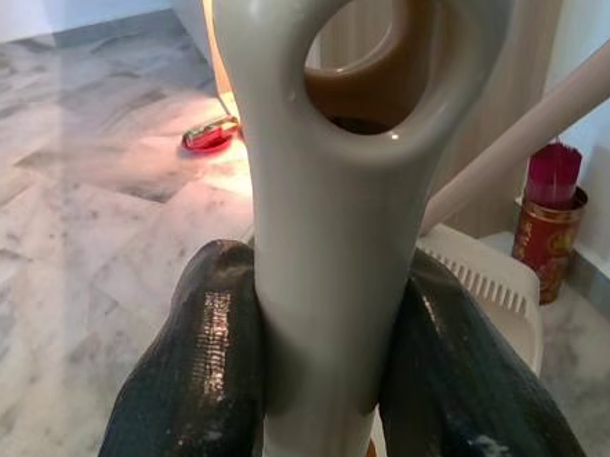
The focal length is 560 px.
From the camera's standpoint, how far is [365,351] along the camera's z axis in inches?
3.06

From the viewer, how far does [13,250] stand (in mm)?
1336

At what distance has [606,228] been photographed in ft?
3.306

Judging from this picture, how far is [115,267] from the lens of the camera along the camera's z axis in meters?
1.261

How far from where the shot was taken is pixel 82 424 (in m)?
0.944

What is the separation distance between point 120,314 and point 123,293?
2.41 inches

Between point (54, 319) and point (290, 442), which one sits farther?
point (54, 319)

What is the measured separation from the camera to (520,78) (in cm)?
102.8

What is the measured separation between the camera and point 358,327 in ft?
0.246

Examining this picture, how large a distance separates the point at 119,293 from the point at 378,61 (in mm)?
1204

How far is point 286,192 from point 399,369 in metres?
0.029

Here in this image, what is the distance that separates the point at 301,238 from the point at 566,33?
3.502 ft

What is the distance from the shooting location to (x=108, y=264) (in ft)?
4.157

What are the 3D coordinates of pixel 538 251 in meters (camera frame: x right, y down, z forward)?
(0.410, 0.042, 1.012)

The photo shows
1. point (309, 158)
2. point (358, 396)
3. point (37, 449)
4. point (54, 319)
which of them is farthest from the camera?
point (54, 319)

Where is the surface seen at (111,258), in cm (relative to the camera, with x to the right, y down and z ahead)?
(-44.9, 7.0, 128.4)

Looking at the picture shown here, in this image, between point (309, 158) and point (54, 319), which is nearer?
point (309, 158)
